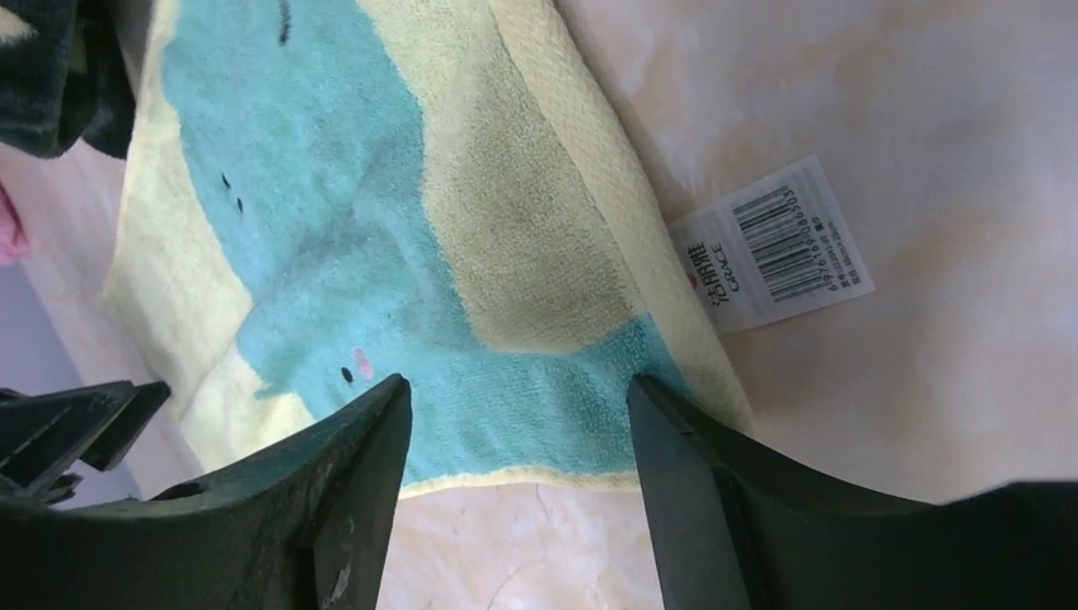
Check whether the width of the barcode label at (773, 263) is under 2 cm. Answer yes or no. No.
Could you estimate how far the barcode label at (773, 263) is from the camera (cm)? 12.1
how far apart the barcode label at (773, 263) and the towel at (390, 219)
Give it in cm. 11.4
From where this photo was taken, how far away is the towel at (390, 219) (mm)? 175
